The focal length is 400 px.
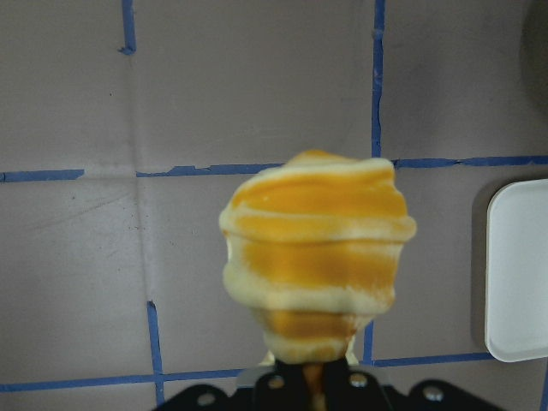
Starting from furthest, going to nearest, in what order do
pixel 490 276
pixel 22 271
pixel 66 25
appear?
1. pixel 490 276
2. pixel 22 271
3. pixel 66 25

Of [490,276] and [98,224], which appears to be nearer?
[98,224]

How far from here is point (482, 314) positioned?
47.0 cm

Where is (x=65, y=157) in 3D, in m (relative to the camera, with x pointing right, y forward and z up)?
(-0.212, 0.392, 0.045)

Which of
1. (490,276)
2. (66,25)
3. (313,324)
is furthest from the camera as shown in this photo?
(490,276)

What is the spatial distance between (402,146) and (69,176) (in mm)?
343

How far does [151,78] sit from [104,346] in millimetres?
295

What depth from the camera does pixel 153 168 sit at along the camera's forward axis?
1.318 ft

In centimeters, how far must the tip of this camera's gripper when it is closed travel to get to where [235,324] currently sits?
30.4

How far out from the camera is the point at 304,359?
0.125 m

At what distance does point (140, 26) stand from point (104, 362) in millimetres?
360

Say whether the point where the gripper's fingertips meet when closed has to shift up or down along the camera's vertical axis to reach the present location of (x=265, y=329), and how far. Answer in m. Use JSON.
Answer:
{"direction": "up", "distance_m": 0.018}

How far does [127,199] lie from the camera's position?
1.332ft

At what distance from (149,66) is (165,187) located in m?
0.119

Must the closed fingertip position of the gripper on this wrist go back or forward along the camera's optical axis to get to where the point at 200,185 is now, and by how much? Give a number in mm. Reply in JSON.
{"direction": "forward", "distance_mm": 250}

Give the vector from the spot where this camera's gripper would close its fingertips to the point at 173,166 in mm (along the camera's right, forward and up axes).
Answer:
(-118, 244, 97)

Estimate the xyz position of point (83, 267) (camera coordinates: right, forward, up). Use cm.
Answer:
(-20.7, 41.8, -6.8)

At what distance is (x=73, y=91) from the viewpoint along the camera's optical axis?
15.00 inches

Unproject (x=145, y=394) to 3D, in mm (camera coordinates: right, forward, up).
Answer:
(-155, 457, -222)

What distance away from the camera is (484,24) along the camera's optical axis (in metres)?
0.399

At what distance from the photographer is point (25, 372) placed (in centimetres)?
43.9

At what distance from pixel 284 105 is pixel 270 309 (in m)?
0.304

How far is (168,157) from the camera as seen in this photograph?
0.401 m

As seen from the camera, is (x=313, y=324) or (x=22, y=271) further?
(x=22, y=271)

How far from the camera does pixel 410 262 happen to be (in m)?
0.449

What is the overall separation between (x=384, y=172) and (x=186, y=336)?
38.3cm

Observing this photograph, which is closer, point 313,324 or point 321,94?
point 313,324
